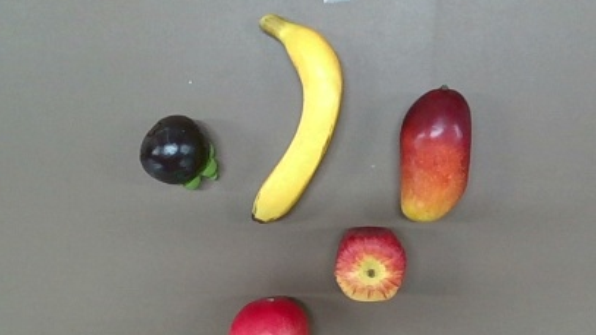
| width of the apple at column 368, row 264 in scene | 62 mm |
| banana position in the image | column 303, row 117 |
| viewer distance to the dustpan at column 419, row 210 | can't see any dustpan |
